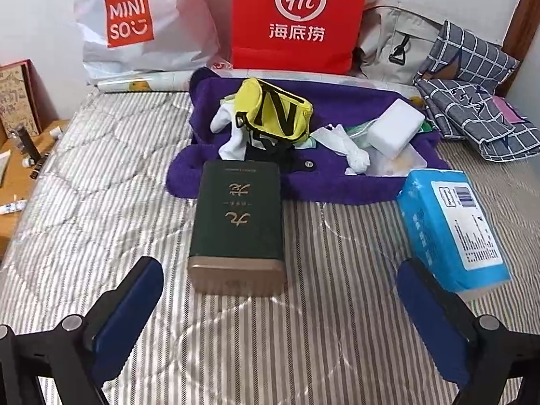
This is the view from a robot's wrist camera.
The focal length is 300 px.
Pushing the blue tissue pack to the red paper bag at 300,1 moves it, in depth from the camera, farther
to get centred horizontally in the frame, the grey bag at 396,45 needs to go left.
Since the purple towel at 334,187 won't move, the white Miniso bag at 141,1 must go to the right in the image to meet it.
Horizontal move in the image needed to bring the blue tissue pack to the red paper bag at 300,1: left.
the location of the white sponge block at 396,124 relative to the blue tissue pack at 450,228, in camera left/right, up/down, forward/back: 0.018 m to the left, 0.124 m up and 0.108 m forward
